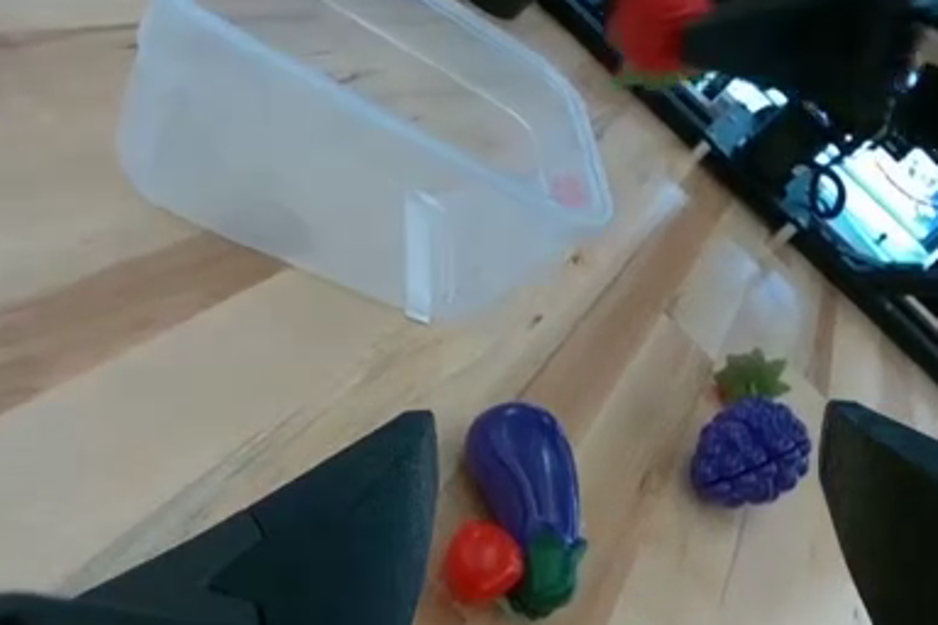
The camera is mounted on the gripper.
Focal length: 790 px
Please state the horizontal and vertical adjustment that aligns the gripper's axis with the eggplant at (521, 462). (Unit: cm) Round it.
left 2; down 9

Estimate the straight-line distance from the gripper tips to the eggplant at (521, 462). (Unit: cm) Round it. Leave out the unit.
17

